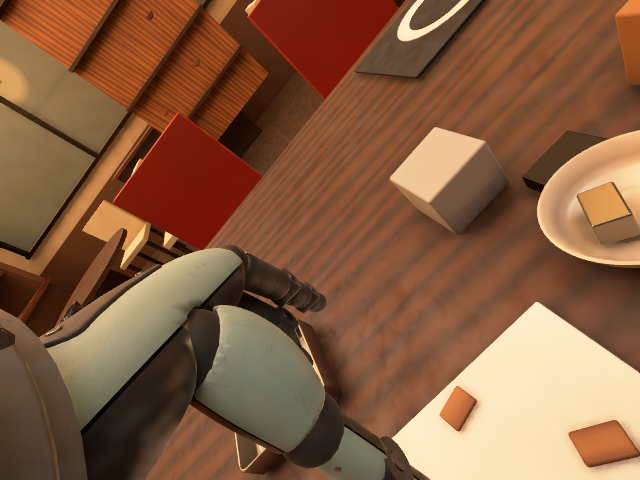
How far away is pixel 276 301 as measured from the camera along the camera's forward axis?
14.9cm

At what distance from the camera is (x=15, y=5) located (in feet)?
8.534

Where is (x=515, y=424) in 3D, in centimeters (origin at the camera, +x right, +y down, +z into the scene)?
(14.5, 13.7, 24.1)

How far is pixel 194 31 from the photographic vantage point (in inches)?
120.92

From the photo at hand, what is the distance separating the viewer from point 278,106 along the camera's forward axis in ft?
13.296

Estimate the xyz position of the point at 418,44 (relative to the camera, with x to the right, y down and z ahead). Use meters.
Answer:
(0.191, -0.380, 0.628)

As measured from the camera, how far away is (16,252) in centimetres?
419.0

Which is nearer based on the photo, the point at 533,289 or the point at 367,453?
the point at 367,453

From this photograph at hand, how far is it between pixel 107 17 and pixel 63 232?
113.61 inches

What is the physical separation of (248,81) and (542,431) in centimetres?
378.7

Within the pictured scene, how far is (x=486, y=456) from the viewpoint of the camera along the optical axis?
243 mm

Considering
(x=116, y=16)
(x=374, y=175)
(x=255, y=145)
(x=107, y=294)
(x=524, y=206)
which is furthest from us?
(x=255, y=145)

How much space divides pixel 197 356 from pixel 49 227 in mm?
5388

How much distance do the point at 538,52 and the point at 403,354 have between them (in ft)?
1.374

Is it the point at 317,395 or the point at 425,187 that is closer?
the point at 317,395

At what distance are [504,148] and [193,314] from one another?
1.351 feet

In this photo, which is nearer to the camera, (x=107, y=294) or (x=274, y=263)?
(x=107, y=294)

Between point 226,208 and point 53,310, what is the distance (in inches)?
131.86

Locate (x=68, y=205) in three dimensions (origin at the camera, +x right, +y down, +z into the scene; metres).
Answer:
(-3.262, -0.447, 4.195)

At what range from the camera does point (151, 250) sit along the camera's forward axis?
4.775 m

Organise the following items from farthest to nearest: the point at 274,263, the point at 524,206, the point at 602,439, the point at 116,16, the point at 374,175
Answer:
1. the point at 116,16
2. the point at 274,263
3. the point at 374,175
4. the point at 524,206
5. the point at 602,439

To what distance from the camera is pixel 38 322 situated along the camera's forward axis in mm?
3314

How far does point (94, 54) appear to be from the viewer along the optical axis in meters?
2.904
